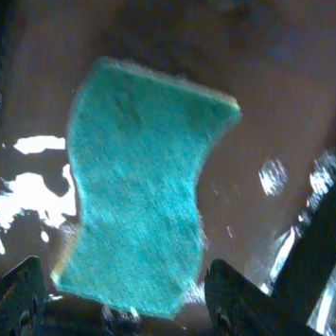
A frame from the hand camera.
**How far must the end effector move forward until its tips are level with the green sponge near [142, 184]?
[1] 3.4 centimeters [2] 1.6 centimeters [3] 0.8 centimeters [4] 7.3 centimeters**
4

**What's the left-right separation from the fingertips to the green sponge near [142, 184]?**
Right 0.9 centimeters.

